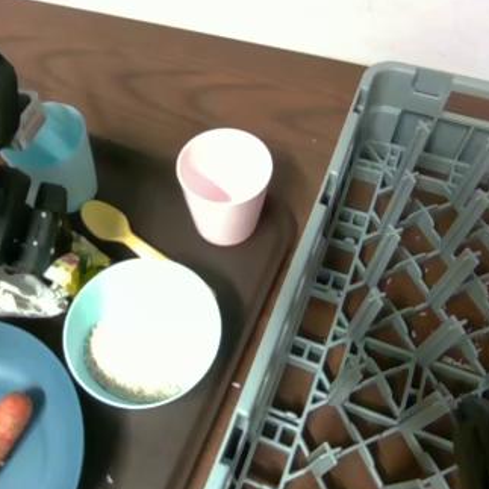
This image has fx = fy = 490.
Robot gripper question: is the carrot within 0.6 m of the fingertips in a straight line?
[A] Yes
[B] No

[A]

To be centred horizontally in the shot, must the bowl at pixel 152,302 move to the right or to the left?
[A] left
[B] right

[B]

For reaching the bowl at pixel 152,302, does the carrot go up or down in the picture?
[A] down
[B] up

[B]

